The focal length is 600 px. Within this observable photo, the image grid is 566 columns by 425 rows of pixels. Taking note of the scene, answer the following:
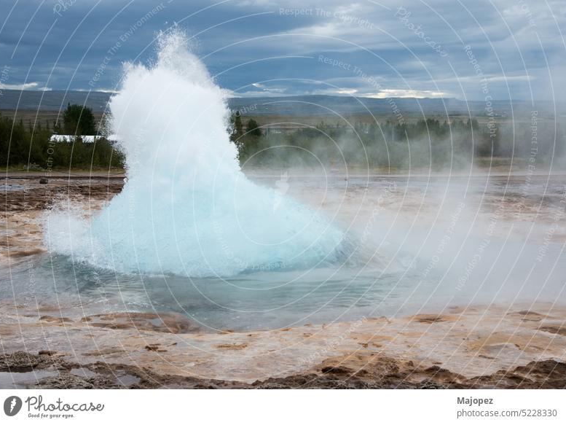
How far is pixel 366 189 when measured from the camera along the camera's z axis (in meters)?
28.4

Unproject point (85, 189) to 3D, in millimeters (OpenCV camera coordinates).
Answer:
(-9034, -1034, 27478)

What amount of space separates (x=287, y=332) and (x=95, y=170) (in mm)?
30134

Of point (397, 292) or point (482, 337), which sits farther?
point (397, 292)

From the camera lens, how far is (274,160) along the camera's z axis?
1471 inches

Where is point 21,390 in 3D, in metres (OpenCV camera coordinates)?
(-2.95, 2.01, 6.78)

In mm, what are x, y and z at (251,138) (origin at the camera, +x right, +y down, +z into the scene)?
(-2146, -5040, 41179)

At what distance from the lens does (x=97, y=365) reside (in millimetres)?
7834

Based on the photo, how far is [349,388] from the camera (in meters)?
7.25

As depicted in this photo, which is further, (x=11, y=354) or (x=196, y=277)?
(x=196, y=277)

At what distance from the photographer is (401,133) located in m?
47.8

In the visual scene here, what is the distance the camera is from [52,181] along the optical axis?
2914cm

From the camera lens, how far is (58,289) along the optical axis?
38.1ft

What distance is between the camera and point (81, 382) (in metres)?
7.35

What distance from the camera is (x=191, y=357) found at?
817 cm

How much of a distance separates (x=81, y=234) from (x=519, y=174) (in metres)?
29.7

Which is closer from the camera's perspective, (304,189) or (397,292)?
(397,292)

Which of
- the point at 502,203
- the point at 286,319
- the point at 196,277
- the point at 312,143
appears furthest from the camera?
the point at 312,143

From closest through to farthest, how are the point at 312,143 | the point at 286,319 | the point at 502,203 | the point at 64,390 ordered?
the point at 64,390, the point at 286,319, the point at 502,203, the point at 312,143

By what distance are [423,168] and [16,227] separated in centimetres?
2771

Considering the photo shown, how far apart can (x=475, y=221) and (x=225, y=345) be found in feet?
46.0

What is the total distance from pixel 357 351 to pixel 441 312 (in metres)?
2.68

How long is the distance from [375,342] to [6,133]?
32.2 metres
